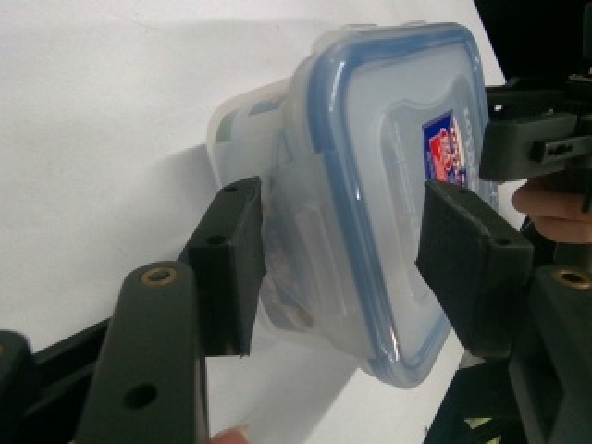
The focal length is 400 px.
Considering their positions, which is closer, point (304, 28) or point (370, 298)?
point (370, 298)

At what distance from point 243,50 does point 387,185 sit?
9.1 centimetres

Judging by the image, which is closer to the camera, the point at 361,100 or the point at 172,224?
the point at 361,100

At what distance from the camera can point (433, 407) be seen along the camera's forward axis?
0.192 m

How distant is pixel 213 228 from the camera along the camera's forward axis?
8.5cm

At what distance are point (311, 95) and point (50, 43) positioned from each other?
7.5 centimetres

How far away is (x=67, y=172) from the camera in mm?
105

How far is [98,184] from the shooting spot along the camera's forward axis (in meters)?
0.110

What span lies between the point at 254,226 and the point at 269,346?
2.13 inches

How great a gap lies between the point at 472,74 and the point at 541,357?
14.0 centimetres

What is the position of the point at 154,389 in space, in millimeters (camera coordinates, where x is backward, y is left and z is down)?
(-52, 18, 21)

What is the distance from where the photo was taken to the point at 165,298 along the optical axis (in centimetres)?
6.9

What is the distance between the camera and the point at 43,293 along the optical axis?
3.74 inches

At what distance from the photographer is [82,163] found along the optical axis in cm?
10.8

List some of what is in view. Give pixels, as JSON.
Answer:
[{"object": "blue seal ring", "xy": [357, 232]}]

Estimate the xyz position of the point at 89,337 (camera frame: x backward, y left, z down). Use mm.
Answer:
(-73, 36, 20)

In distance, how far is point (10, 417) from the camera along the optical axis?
0.053 m
